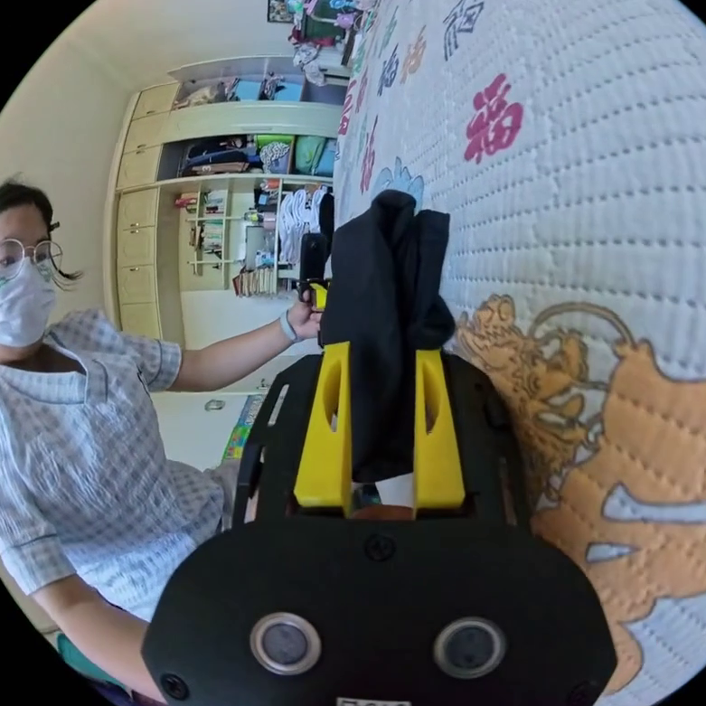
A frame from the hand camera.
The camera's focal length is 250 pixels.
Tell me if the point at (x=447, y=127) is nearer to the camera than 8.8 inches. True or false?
True

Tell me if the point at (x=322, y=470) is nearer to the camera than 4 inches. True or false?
True

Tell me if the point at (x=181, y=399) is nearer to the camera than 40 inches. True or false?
False

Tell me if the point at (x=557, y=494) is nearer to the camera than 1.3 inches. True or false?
False

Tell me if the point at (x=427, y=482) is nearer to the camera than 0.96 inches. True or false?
False

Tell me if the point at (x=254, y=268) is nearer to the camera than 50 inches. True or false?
False

